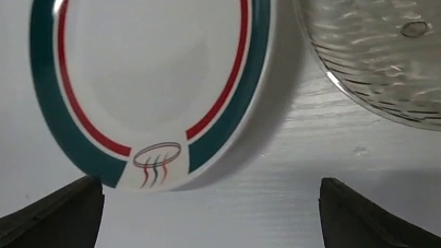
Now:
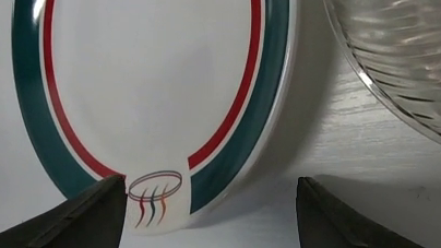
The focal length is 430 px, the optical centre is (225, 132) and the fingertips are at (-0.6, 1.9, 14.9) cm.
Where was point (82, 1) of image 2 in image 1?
[95, 2]
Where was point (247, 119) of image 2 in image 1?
[235, 100]
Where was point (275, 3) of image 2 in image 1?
[260, 12]
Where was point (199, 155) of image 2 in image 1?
[195, 129]
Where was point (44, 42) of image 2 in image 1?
[59, 34]
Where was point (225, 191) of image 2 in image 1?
[217, 155]
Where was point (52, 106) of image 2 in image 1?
[65, 90]
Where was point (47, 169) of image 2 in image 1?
[60, 144]
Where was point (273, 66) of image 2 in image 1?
[257, 60]
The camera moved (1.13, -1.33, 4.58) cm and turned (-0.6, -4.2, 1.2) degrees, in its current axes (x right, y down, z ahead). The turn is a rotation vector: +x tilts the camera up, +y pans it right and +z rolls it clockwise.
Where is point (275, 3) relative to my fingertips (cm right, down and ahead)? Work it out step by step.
In image 1: (260, 12)
Lens distortion: small, but there's too little parallax to triangulate reliably
Estimated depth ~ 13.9 cm
Right of the camera = (x - centre x) * depth / focal length = (275 - 225) * 13.9 / 430 = 1.6 cm
Down from the camera = (y - centre y) * depth / focal length = (3 - 132) * 13.9 / 430 = -4.2 cm
Offset = (right, down, depth) - fingertips = (1.6, -4.2, 13.9) - (-0.6, 1.9, 14.9) = (2.2, -6.1, -1.0) cm
Between the fingers? no
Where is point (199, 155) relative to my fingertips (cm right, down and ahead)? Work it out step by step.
In image 1: (195, 129)
Lens distortion: small
Without the rotation = (195, 129) rotated by (0.6, 4.2, -1.2) degrees = (226, 125)
Shift in y = 125 - 155 = -30 px
Pixels from centre = 125 - 132 = -7 px
Depth = (focal length * move down - pixels from centre * move ahead) / shift = (430 * (-1.33) - (-7) * 4.58) / (-30) = (-571.9 - (-32.06)) / (-30) = -539.84 / (-30) = 18.0 cm
Right of the camera = (x - centre x) * depth / focal length = (199 - 225) * 18.0 / 430 = -1.1 cm
Down from the camera = (y - centre y) * depth / focal length = (155 - 132) * 18.0 / 430 = 1.0 cm
Offset = (right, down, depth) - fingertips = (-1.1, 1.0, 18.0) - (-0.6, 1.9, 14.9) = (-0.5, -0.9, 3.1) cm
Between the fingers? no
